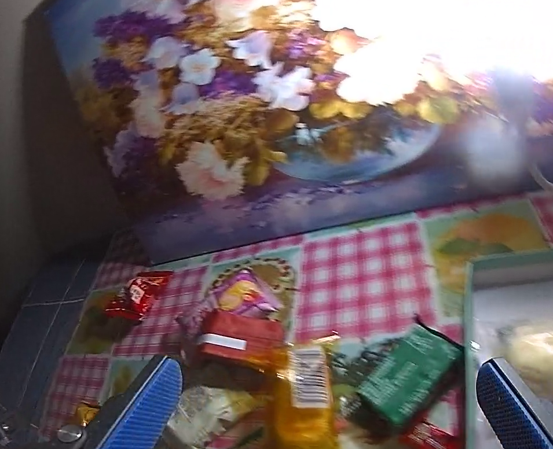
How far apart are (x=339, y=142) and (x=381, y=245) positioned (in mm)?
110

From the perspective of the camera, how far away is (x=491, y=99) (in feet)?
0.90

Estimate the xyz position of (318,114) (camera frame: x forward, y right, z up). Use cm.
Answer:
(33.2, 3.9, 10.7)

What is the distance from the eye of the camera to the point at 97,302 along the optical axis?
0.49 metres

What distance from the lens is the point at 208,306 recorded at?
0.33m

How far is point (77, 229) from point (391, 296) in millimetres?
627

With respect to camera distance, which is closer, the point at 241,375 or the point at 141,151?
the point at 241,375

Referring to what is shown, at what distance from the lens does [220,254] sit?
17.21 inches

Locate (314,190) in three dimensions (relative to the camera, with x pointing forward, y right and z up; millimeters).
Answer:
(372, 39, 36)

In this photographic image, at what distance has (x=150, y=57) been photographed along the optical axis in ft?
1.13

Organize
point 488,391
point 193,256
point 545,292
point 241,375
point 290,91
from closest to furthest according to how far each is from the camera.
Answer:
point 488,391
point 545,292
point 241,375
point 290,91
point 193,256

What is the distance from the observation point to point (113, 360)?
38.3cm

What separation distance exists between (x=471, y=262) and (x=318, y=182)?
178 mm

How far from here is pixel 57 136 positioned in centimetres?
52.1

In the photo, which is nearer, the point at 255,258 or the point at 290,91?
the point at 290,91

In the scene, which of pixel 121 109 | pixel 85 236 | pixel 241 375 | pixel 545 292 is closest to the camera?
pixel 545 292

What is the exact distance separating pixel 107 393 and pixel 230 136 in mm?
321

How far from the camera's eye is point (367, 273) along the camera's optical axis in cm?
32.0

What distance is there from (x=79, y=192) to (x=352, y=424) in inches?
23.50

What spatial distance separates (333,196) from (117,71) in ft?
0.95

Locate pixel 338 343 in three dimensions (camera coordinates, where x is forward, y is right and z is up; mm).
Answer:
(281, 50, -99)

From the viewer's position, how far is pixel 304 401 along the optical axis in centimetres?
20.9

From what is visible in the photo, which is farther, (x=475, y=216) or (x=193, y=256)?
(x=193, y=256)
